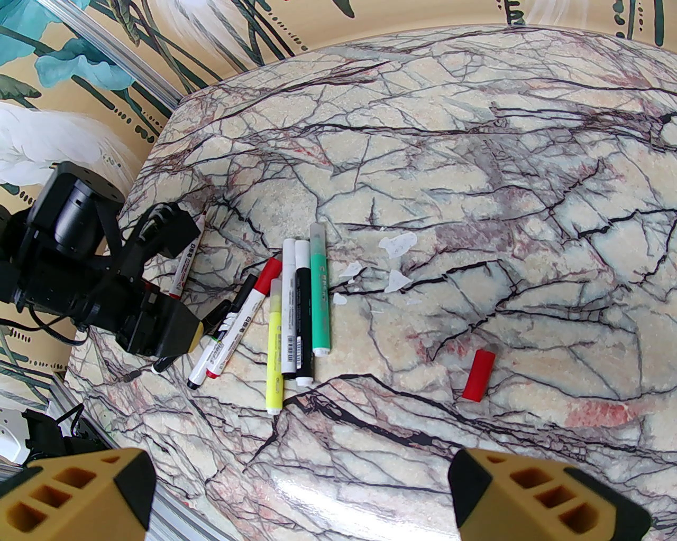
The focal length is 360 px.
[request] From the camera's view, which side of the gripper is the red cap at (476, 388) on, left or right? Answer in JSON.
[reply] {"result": "right"}
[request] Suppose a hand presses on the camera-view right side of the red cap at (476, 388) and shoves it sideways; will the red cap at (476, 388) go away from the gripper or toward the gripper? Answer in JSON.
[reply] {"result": "toward the gripper"}
